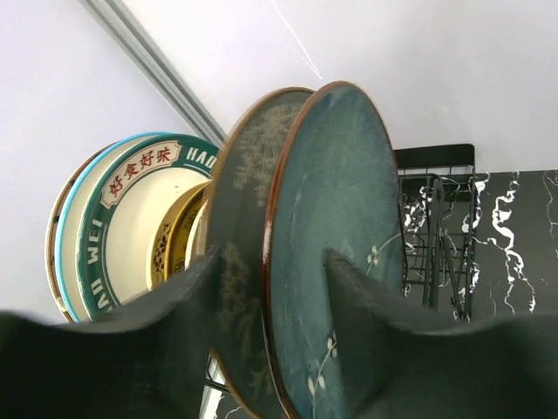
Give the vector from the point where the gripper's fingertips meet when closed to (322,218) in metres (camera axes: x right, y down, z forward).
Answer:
(0.022, -0.016, 0.017)

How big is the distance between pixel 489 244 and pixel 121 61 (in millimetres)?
580

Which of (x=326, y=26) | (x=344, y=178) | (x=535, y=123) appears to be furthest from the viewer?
(x=535, y=123)

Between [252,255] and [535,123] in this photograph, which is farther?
[535,123]

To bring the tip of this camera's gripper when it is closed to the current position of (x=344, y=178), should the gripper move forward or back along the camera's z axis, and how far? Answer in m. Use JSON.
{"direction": "forward", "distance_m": 0.041}

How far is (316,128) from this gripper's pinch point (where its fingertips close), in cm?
6.3

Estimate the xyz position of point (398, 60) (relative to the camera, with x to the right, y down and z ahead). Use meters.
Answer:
(0.142, -0.184, 0.408)

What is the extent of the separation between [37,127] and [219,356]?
404 millimetres

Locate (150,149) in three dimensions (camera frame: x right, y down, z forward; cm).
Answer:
(-10.6, -5.1, 27.6)

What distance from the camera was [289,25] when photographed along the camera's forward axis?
409 millimetres

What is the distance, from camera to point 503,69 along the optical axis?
38.1 centimetres

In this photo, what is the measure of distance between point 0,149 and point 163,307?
0.401 m

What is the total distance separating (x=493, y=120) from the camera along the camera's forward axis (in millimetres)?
445

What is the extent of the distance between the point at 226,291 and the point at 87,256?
15.8 cm

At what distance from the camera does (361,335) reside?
84 millimetres

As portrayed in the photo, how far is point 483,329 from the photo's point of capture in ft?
0.133

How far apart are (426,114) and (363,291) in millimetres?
442

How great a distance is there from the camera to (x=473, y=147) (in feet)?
1.588

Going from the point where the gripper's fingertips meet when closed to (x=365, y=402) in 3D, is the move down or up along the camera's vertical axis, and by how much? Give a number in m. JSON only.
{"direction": "down", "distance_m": 0.026}

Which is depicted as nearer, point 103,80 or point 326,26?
point 326,26

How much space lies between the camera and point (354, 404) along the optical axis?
0.092 m

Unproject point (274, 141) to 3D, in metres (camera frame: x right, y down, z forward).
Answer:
(-0.003, -0.031, 0.147)

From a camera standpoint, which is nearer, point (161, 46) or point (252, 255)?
point (252, 255)

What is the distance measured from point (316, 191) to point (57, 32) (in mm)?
431

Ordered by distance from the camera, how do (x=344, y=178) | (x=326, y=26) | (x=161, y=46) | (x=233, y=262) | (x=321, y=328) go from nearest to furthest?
(x=233, y=262) → (x=321, y=328) → (x=344, y=178) → (x=326, y=26) → (x=161, y=46)

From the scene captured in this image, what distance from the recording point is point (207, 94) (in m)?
0.553

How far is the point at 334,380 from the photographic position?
0.170 metres
